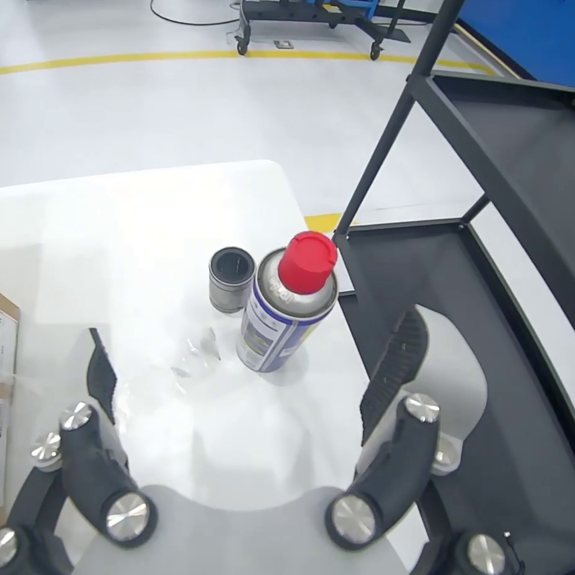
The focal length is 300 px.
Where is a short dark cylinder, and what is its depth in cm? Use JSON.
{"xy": [231, 280], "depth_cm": 31.5}
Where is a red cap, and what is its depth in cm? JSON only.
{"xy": [307, 263], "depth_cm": 18.2}
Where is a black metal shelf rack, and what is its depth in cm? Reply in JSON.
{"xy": [554, 240], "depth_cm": 26.7}
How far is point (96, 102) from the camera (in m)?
1.586
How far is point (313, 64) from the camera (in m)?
1.952
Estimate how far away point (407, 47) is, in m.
2.276
